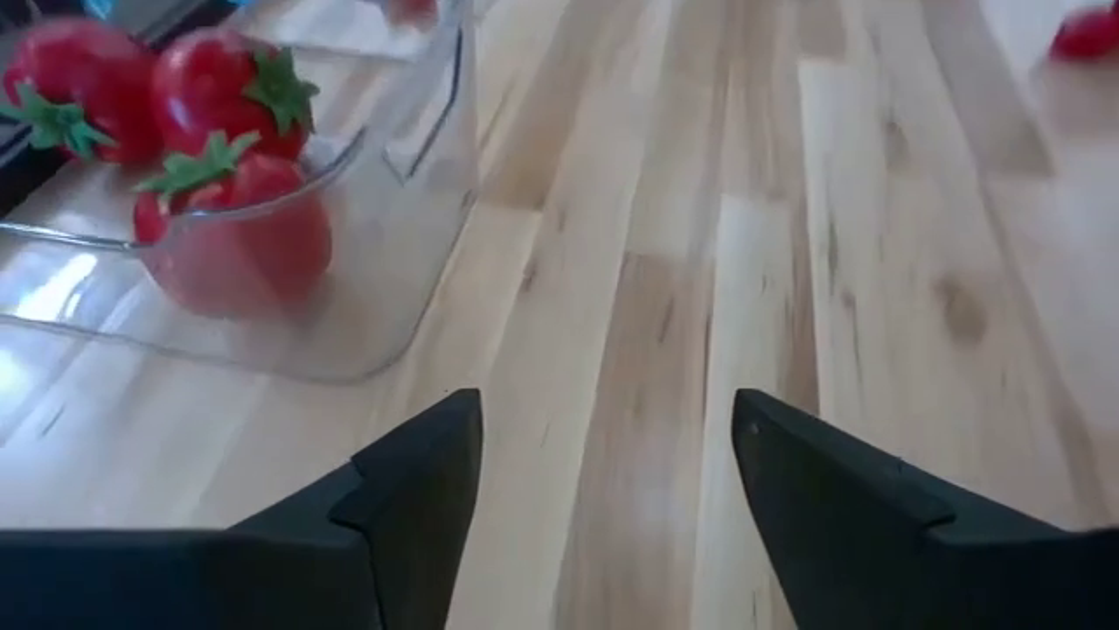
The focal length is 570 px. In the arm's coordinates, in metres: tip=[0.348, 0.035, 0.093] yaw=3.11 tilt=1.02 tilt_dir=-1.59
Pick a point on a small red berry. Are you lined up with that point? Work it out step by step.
Small red berry: at (1086, 41)
Where the gripper would land if lowered vertically: (603, 567)
Offset right in the image ≈ 0.313 m
Offset up in the image ≈ 0.300 m
Image right, in the arm's axes = (cos(yaw), sin(yaw)) = (cos(3.11), sin(3.11)) = (-1.000, 0.032)
Image up, in the arm's axes = (-sin(yaw), cos(yaw)) = (-0.032, -1.000)
Move = offset right · image right + offset up · image up = 0.313 · (-1.000, 0.032) + 0.300 · (-0.032, -1.000) = (-0.323, -0.290) m
New position = tip + move = (0.348, 0.035) + (-0.323, -0.290) = (0.025, -0.255) m
Length of the move = √((-0.323)² + (-0.290)²) = 0.434 m
Lined up (within 0.02 m)? 0.434 ≥ 0.02, so no
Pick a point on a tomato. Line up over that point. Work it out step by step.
Tomato: at (238, 268)
Where the gripper would land if lowered vertically: (603, 567)
Offset right in the image ≈ -0.135 m
Offset up in the image ≈ 0.095 m
Image right, in the arm's axes = (cos(yaw), sin(yaw)) = (cos(3.11), sin(3.11)) = (-1.000, 0.032)
Image up, in the arm's axes = (-sin(yaw), cos(yaw)) = (-0.032, -1.000)
Move = offset right · image right + offset up · image up = -0.135 · (-1.000, 0.032) + 0.095 · (-0.032, -1.000) = (0.132, -0.099) m
New position = tip + move = (0.348, 0.035) + (0.132, -0.099) = (0.480, -0.064) m
Length of the move = √(0.132² + (-0.099)²) = 0.165 m
Lined up before moving (within 0.02 m)? 0.165 ≥ 0.02, so no
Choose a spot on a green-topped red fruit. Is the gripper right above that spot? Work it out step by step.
Green-topped red fruit: at (231, 88)
Where the gripper would land if lowered vertically: (603, 567)
Offset right in the image ≈ -0.163 m
Offset up in the image ≈ 0.191 m
Image right, in the arm's axes = (cos(yaw), sin(yaw)) = (cos(3.11), sin(3.11)) = (-1.000, 0.032)
Image up, in the arm's axes = (-sin(yaw), cos(yaw)) = (-0.032, -1.000)
Move = offset right · image right + offset up · image up = -0.163 · (-1.000, 0.032) + 0.191 · (-0.032, -1.000) = (0.157, -0.196) m
New position = tip + move = (0.348, 0.035) + (0.157, -0.196) = (0.505, -0.161) m
Length of the move = √(0.157² + (-0.196)²) = 0.251 m
Lined up (within 0.02 m)? 0.251 ≥ 0.02, so no
